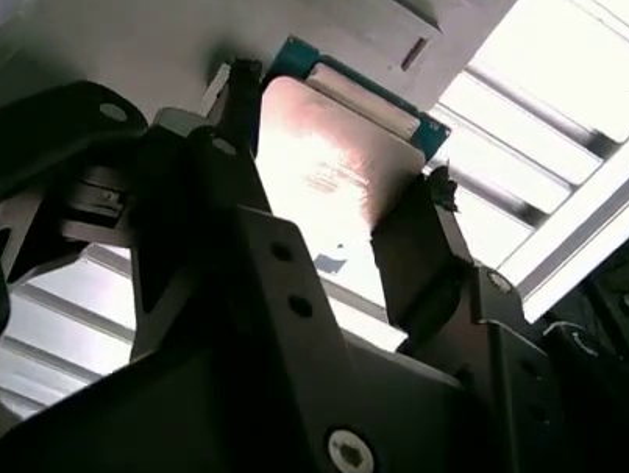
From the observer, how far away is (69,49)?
21.7 centimetres

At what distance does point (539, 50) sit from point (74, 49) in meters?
0.169

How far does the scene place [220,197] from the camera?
0.311 feet

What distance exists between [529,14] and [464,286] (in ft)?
0.453

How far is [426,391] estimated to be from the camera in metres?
0.087

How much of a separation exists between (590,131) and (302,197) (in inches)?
5.88

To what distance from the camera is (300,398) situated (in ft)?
0.216

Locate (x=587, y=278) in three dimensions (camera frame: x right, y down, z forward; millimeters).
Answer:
(536, 82, 1248)

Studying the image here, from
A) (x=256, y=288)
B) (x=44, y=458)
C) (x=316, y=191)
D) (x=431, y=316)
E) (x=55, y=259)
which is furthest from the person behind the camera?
(x=316, y=191)

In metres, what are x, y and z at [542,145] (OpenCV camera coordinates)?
(0.090, -0.036, 0.248)

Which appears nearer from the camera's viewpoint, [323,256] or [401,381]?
[401,381]

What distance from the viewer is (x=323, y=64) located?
0.441ft

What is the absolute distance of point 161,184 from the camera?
104 mm

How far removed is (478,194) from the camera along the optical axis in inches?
10.36

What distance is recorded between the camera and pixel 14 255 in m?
0.090

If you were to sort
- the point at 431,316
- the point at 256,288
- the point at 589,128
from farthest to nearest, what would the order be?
the point at 589,128
the point at 431,316
the point at 256,288

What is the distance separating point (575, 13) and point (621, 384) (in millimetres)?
157

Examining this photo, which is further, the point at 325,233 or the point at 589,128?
the point at 589,128

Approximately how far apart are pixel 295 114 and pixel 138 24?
105 mm

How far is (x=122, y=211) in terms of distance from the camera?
10.4 cm

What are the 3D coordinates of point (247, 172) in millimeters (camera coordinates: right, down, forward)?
(-11, -11, 105)

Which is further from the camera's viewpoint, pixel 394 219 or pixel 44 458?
pixel 394 219
